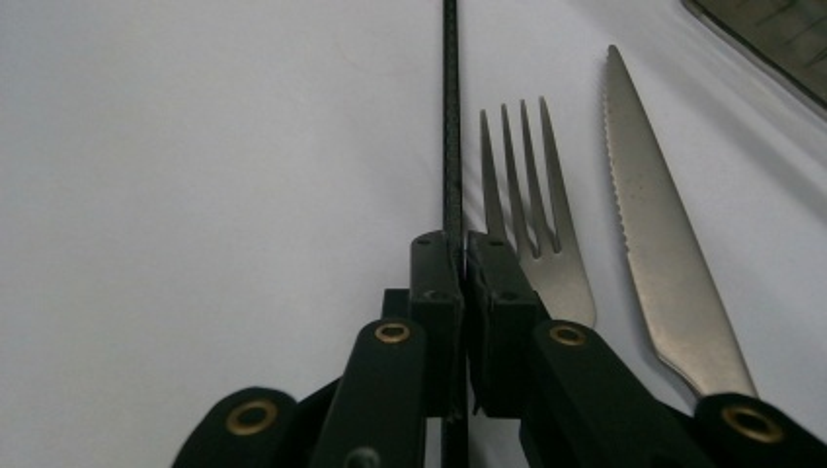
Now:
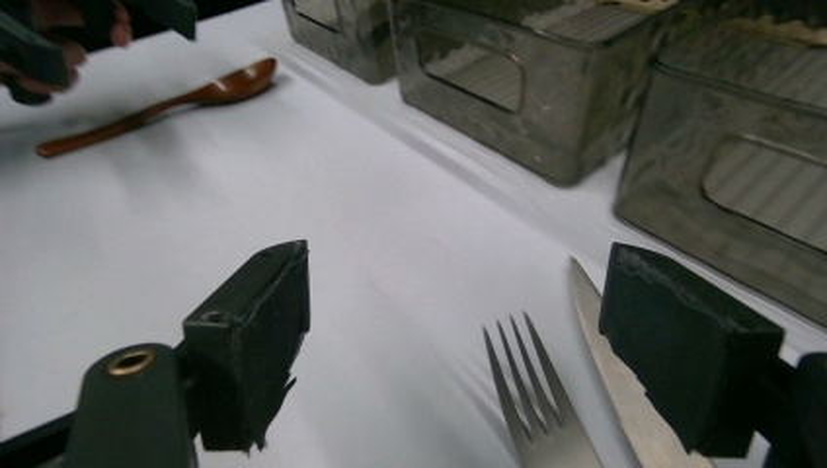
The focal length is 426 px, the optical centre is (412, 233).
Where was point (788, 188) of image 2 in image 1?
out of view
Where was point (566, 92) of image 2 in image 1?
out of view
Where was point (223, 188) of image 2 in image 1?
out of view
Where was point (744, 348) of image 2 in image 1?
on the gripper
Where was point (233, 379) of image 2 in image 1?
on the gripper
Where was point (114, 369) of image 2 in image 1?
on the gripper
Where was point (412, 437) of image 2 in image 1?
[372, 241]
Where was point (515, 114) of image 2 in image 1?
out of view
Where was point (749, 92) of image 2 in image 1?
out of view
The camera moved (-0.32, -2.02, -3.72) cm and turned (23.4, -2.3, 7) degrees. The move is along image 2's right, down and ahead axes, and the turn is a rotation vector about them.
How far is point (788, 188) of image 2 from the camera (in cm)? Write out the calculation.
In image 1: out of view, so can't triangulate
Estimated depth ≈ 20.5 cm
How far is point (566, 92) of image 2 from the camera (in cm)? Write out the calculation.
In image 1: out of view, so can't triangulate
Estimated depth ≈ 19.2 cm
